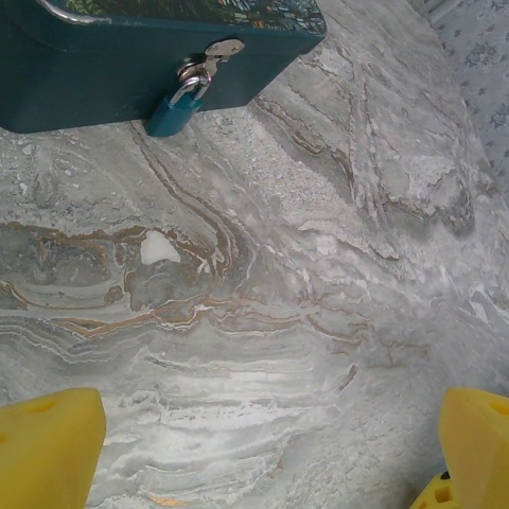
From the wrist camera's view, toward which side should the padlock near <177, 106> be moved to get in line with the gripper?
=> right
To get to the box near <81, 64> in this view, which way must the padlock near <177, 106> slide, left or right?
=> left
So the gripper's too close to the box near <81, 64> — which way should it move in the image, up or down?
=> down
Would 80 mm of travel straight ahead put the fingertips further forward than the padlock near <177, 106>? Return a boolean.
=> false
